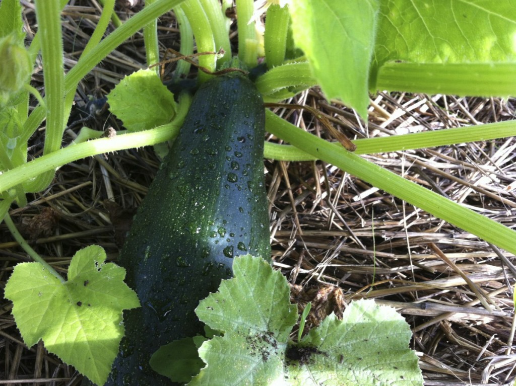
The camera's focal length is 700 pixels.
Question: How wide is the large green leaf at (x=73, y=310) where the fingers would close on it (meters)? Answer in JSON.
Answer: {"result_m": 0.074}

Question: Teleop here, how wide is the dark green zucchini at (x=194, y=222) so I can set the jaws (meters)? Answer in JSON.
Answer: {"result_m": 0.087}

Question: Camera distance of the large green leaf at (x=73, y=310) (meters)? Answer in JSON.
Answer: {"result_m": 0.411}

